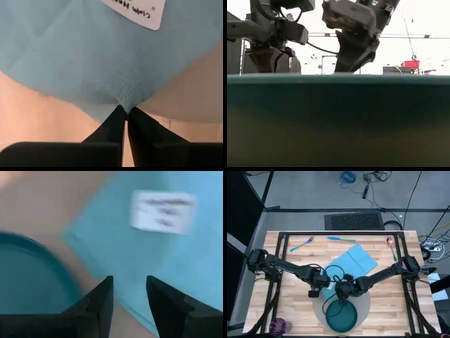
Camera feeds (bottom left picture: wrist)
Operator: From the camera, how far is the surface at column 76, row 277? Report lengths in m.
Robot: approximately 0.171 m
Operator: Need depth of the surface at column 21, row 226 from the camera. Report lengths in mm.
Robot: approximately 184 mm
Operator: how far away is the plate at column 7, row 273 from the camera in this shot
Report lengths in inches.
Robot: approximately 6.5 in
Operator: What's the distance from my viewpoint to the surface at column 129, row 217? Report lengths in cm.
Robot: approximately 18.4 cm
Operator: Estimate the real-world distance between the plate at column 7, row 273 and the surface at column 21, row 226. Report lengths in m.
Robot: approximately 0.057 m
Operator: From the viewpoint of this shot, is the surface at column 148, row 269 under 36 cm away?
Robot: yes
